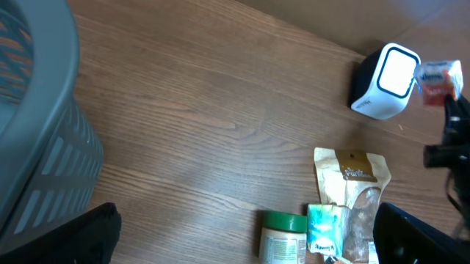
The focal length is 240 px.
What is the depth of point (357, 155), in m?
0.470
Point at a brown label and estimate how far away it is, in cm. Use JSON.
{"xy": [355, 163], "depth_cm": 45.8}
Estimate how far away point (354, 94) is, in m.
0.491
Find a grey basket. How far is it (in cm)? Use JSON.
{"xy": [59, 160], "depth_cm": 18.8}
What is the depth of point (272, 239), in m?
0.337
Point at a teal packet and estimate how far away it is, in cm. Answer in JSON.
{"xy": [327, 215], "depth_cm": 39.6}
